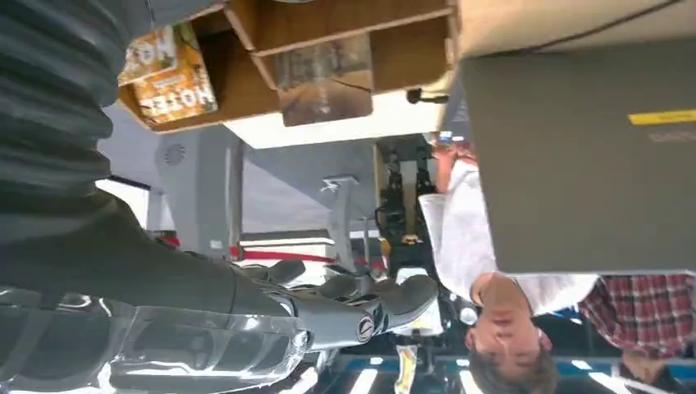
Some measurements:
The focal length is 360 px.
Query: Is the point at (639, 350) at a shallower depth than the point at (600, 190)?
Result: No.
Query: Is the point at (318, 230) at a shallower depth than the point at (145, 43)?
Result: No.
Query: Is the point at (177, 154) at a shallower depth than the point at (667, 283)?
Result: Yes.
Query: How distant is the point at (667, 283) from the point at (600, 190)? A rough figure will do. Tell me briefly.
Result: Just about 7 feet.
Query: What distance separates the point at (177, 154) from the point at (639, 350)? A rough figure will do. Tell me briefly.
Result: Around 8 feet, point to point.
